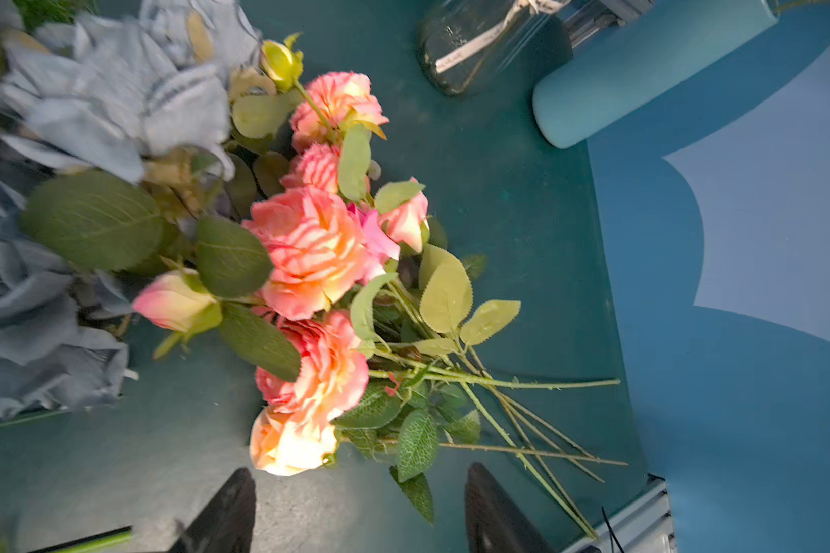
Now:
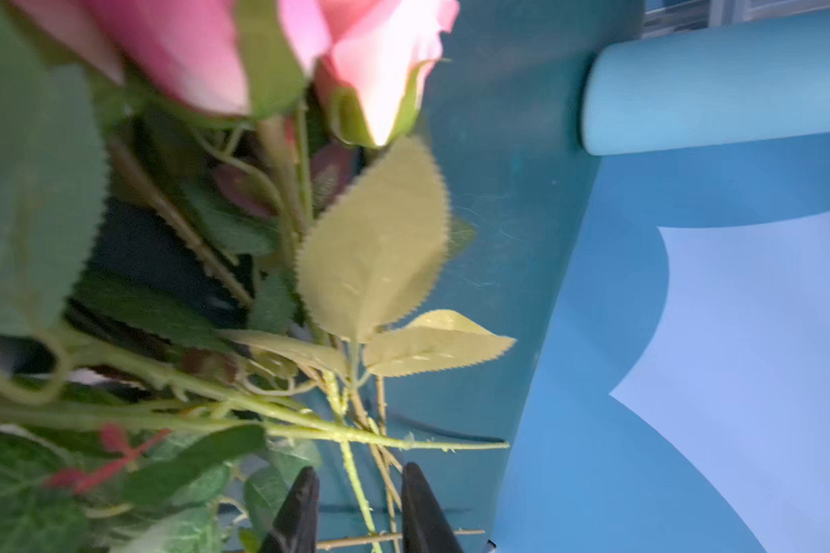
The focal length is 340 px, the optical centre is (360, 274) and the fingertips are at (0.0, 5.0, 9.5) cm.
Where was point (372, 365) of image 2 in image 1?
[467, 340]
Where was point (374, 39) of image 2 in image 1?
[404, 226]
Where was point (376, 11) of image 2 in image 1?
[400, 219]
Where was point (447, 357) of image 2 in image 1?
[498, 322]
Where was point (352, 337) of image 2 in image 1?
[452, 330]
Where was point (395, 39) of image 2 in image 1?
[410, 221]
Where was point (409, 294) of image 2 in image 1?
[466, 303]
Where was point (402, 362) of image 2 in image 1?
[480, 334]
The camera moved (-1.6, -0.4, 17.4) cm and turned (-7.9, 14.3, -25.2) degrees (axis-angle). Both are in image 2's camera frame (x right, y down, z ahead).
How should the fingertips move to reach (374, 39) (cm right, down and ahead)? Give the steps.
Match in image 1: (404, 226)
Lens distortion: small
Corrected for the turn = (404, 226) rotated by (7.9, -14.3, 25.2) degrees = (348, 184)
Disparity in y = 184 - 39 = 145 px
Pixels from centre = 184 - 274 = -90 px
Depth = (focal length * move down - pixels from centre * move ahead) / disparity = (340 * (-0.4) - (-90) * 17.4) / 145 = (-136 - (-1566)) / 145 = 1430 / 145 = 9.9 cm
Right of the camera ~ 0.4 cm
Down from the camera ~ -6.4 cm
Offset = (right, down, depth) - fingertips = (0.4, -6.4, 9.9) - (0.0, 5.0, 9.5) = (0.4, -11.4, 0.4) cm
Would closing now pinch that exact spot? no
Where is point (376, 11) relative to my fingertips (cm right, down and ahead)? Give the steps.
Match in image 1: (400, 219)
Lens distortion: small
Corrected for the turn = (400, 219) rotated by (7.9, -14.3, 25.2) degrees = (348, 176)
Disparity in y = 176 - 11 = 165 px
Pixels from centre = 176 - 274 = -98 px
Depth = (focal length * move down - pixels from centre * move ahead) / disparity = (340 * (-0.4) - (-98) * 17.4) / 165 = (-136 - (-1705.2)) / 165 = 1569.2 / 165 = 9.5 cm
Right of the camera ~ 0.5 cm
Down from the camera ~ -6.9 cm
Offset = (right, down, depth) - fingertips = (0.5, -6.9, 9.5) - (0.0, 5.0, 9.5) = (0.5, -11.9, 0.0) cm
Would closing now pinch that exact spot? no
